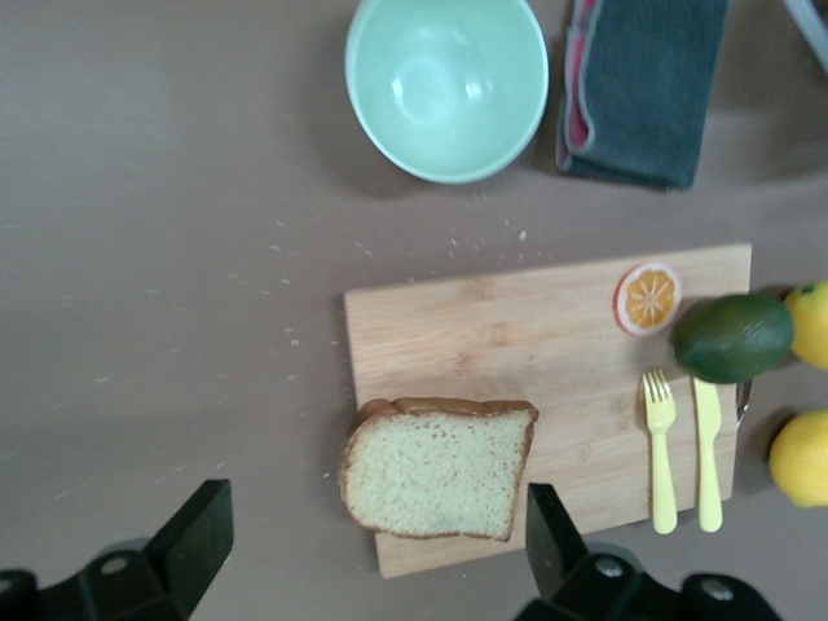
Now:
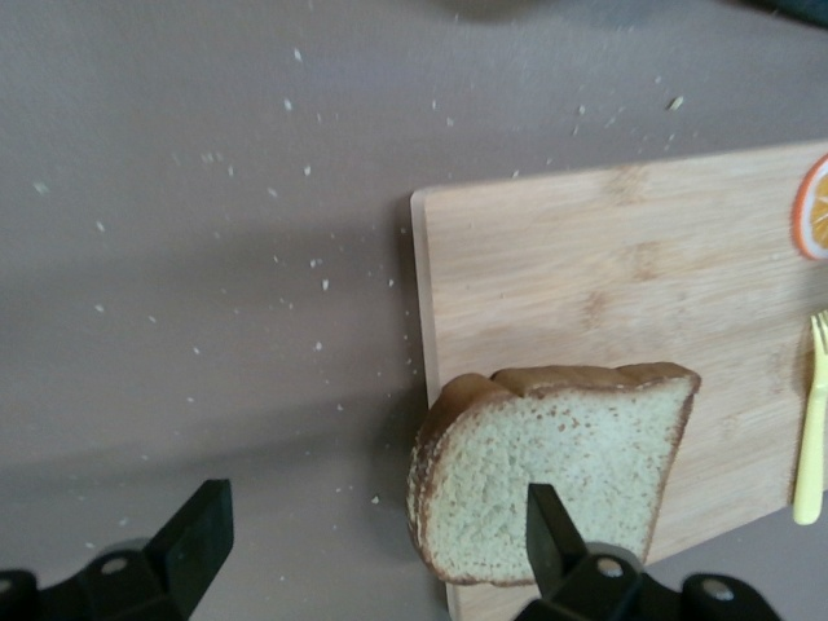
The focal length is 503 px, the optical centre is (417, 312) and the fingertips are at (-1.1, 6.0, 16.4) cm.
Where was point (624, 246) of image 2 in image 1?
[482, 325]
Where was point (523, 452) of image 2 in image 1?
[408, 449]
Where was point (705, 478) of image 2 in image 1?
[568, 486]
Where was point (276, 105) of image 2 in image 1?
[267, 248]
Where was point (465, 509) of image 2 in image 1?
[371, 481]
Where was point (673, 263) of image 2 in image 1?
[520, 336]
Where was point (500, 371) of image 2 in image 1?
[398, 399]
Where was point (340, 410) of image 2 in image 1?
[303, 416]
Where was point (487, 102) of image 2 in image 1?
[391, 241]
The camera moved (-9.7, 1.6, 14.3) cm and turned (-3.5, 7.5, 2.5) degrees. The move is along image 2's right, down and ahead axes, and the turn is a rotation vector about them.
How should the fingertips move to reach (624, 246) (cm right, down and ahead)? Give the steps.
In image 1: (482, 325)
Lens distortion: small
Without the rotation = (482, 325) rotated by (3.5, -7.5, -2.5) degrees = (416, 293)
Disparity in x = 416 - 624 = -208 px
Pixels from centre = 416 - 417 = -1 px
Depth = (focal length × move right - pixels from centre × move ahead) / disparity = (503 × (-9.7) - (-1) × 14.3) / (-208) = (-4879.1 - (-14.3)) / (-208) = -4864.8 / (-208) = 23.4 cm
Right of the camera = (x - centre x) × depth / focal length = (624 - 417) × 23.4 / 503 = 9.6 cm
Down from the camera = (y - centre y) × depth / focal length = (246 - 312) × 23.4 / 503 = -3.1 cm
From the fingertips = (right, down, depth) - fingertips = (9.6, -3.1, 23.4) - (-1.1, 6.0, 16.4) = (10.7, -9.1, 7.0) cm
Would closing now pinch that exact spot? no
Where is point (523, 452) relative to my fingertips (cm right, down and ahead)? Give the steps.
In image 1: (408, 449)
Lens distortion: small
Without the rotation = (408, 449) rotated by (3.5, -7.5, -2.5) degrees = (348, 419)
Disparity in x = 348 - 523 = -175 px
Pixels from centre = 348 - 417 = -69 px
Depth = (focal length × move right - pixels from centre × move ahead) / disparity = (503 × (-9.7) - (-69) × 14.3) / (-175) = (-4879.1 - (-986.7)) / (-175) = -3892.4 / (-175) = 22.2 cm
Right of the camera = (x - centre x) × depth / focal length = (523 - 417) × 22.2 / 503 = 4.7 cm
Down from the camera = (y - centre y) × depth / focal length = (452 - 312) × 22.2 / 503 = 6.2 cm
From the fingertips = (right, down, depth) - fingertips = (4.7, 6.2, 22.2) - (-1.1, 6.0, 16.4) = (5.8, 0.2, 5.8) cm
Would closing now pinch that exact spot? no
